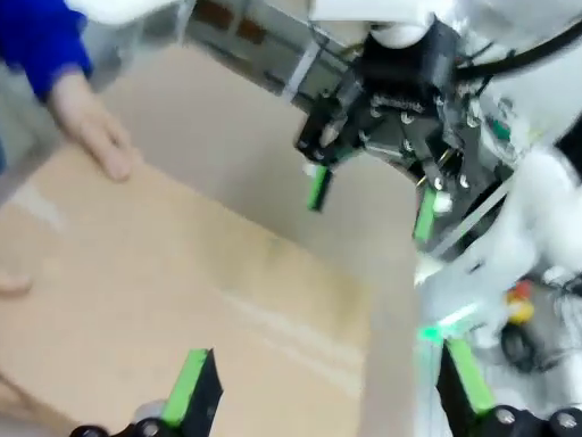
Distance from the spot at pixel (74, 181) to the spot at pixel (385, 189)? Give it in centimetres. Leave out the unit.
56.9
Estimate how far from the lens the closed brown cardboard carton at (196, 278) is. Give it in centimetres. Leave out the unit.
34.2
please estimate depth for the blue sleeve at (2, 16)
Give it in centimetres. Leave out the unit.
31.7
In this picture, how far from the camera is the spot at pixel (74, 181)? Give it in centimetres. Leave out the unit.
34.3
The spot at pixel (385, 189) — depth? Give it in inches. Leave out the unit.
30.2
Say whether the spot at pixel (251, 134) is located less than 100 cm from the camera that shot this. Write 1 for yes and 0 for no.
1
